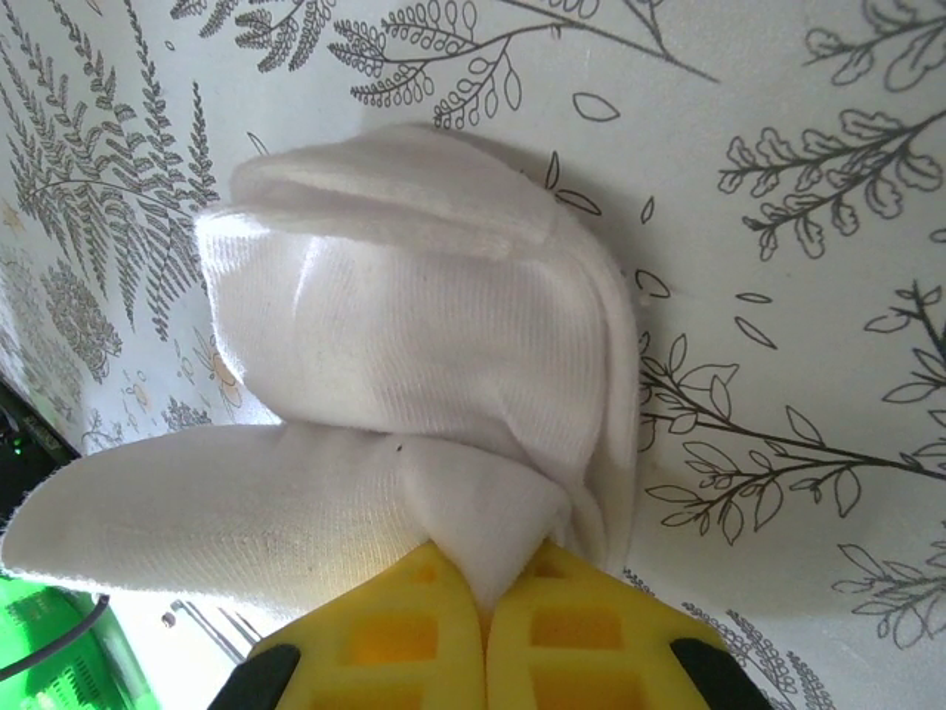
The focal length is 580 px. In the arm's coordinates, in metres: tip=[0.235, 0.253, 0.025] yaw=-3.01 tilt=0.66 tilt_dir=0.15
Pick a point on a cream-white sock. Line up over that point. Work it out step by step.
Cream-white sock: at (416, 372)
Going straight down, the gripper lands at: (544, 512)
Gap right in the picture ≈ -0.015 m
Gap up in the picture ≈ 0.030 m
Picture right, in the arm's axes = (cos(yaw), sin(yaw)) = (cos(-3.01), sin(-3.01)) = (-0.991, -0.131)
Picture up, in the arm's axes = (-sin(yaw), cos(yaw)) = (0.131, -0.991)
Move = gap right · picture right + gap up · picture up = -0.015 · (-0.991, -0.131) + 0.030 · (0.131, -0.991) = (0.019, -0.028) m
New position = tip + move = (0.235, 0.253) + (0.019, -0.028) = (0.254, 0.225) m
Distance to move = √(0.019² + (-0.028)²) = 0.034 m
Already lined up (within 0.02 m)? 0.034 ≥ 0.02, so no
